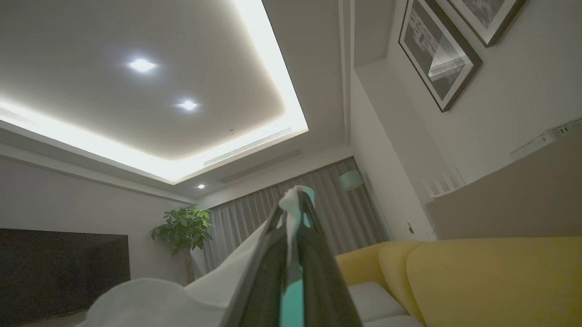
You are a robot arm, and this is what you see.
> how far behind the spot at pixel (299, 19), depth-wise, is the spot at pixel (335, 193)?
2.02 meters.
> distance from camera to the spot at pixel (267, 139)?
3.23 meters.
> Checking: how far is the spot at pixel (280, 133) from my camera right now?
3.21 meters.
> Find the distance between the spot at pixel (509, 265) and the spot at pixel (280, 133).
2.93 meters.
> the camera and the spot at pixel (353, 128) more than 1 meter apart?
Yes.
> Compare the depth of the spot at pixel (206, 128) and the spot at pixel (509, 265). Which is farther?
The spot at pixel (206, 128).
